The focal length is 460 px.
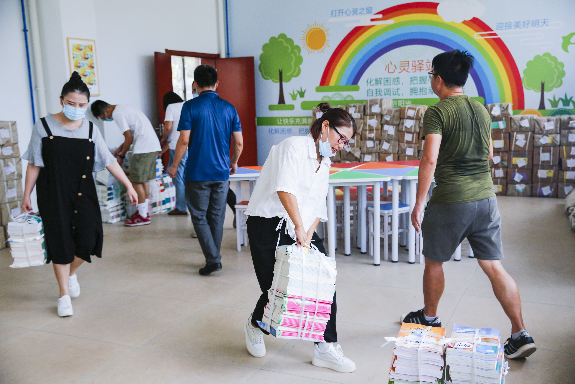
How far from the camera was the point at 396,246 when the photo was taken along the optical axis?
4.11 metres

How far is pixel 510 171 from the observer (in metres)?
7.16

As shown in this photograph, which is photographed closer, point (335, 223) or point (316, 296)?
point (316, 296)

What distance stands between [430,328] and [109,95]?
6094mm

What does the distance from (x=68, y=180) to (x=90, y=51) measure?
3.98 m

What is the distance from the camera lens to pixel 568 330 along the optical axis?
2.72 metres

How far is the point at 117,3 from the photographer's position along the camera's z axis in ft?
22.1

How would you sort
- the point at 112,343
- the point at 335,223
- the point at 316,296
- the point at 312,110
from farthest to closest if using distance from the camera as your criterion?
the point at 312,110 → the point at 335,223 → the point at 112,343 → the point at 316,296

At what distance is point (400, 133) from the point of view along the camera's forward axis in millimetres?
7469

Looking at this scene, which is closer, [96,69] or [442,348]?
[442,348]

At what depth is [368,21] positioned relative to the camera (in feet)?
26.1

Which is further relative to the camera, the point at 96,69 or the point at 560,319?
the point at 96,69

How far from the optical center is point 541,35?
7051 mm

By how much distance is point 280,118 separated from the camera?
891 centimetres

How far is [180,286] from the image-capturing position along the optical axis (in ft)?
12.0

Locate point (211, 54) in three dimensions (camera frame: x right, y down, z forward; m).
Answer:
(-1.43, -2.57, 8.62)

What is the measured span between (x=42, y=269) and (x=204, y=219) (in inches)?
63.8

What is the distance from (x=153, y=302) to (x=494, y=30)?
6.70 metres

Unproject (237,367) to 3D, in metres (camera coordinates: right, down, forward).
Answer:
(-0.26, 0.93, 2.44)

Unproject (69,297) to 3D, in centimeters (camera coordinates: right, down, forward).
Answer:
(-149, 72, 314)

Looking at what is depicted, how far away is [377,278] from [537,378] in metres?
1.59

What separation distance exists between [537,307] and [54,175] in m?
3.27

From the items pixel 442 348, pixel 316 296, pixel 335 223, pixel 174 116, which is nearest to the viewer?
pixel 442 348
